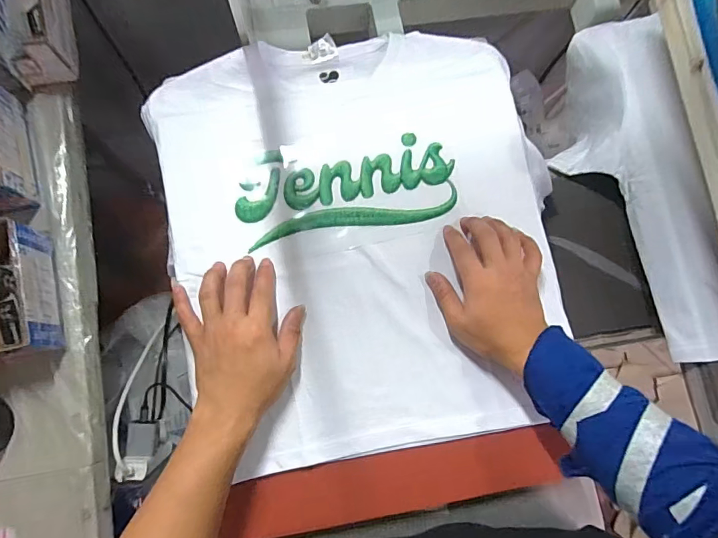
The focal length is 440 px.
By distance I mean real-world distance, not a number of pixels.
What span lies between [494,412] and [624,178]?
0.344 m

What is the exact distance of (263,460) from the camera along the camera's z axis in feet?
1.419

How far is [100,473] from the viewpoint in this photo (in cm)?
56.5

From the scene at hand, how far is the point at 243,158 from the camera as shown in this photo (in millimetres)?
499

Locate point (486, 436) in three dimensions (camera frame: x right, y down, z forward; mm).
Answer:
(133, 176, 450)

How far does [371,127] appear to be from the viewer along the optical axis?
1.704 feet

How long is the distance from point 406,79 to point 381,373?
346 millimetres

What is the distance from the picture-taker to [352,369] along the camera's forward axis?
461mm

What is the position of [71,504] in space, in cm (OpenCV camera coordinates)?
(-36.0, 29.7, 54.0)

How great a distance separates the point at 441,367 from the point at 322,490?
0.177 m

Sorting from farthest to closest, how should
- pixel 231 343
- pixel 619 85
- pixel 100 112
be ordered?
pixel 100 112, pixel 619 85, pixel 231 343

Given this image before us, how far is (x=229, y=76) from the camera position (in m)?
0.523

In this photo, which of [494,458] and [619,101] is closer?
[494,458]

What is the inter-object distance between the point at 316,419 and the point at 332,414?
1.7cm

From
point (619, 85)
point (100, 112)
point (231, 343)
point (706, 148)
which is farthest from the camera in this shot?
point (100, 112)

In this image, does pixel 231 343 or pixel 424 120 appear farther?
pixel 424 120

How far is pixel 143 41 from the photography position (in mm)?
773

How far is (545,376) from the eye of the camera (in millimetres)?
394

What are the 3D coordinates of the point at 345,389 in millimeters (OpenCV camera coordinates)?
(-13, 128, 456)

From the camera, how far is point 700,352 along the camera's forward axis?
19.27 inches

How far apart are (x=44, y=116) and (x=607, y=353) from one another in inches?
57.22

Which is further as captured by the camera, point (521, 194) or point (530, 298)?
point (521, 194)

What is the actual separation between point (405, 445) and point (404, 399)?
1.84 inches
